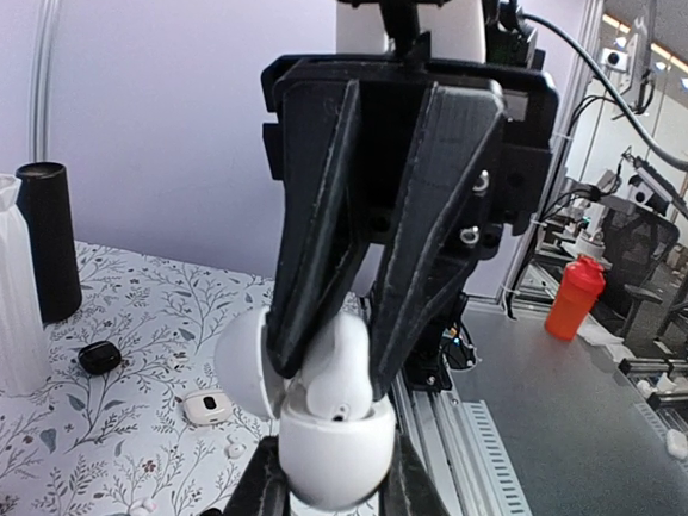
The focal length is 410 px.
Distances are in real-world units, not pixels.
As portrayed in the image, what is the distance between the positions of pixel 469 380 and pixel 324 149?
0.562 metres

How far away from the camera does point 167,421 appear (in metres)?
0.394

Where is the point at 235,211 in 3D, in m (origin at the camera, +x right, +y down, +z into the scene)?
(-0.202, -0.086, 0.736)

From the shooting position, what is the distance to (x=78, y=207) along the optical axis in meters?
0.717

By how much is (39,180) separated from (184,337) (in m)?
0.287

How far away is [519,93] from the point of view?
114mm

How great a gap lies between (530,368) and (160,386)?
1.888 ft

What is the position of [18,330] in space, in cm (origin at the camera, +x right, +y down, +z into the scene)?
(-33.3, 7.8, 32.1)

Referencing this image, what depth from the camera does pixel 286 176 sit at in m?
0.100

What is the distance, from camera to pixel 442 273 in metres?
0.126

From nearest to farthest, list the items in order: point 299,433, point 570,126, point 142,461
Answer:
point 299,433, point 142,461, point 570,126

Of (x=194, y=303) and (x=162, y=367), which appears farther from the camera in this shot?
(x=194, y=303)

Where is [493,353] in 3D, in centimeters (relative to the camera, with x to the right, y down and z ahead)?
(25.9, 16.6, 66.3)

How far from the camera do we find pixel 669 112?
291.4 cm

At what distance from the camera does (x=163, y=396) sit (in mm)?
426

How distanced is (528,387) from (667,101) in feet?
13.260

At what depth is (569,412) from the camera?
53.7cm

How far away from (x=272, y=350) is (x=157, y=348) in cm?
48.6

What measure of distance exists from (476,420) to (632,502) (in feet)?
0.847

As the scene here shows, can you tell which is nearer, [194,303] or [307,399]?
[307,399]

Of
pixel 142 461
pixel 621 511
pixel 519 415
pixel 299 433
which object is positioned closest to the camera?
pixel 299 433

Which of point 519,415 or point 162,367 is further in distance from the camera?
point 519,415

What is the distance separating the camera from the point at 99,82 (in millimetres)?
620
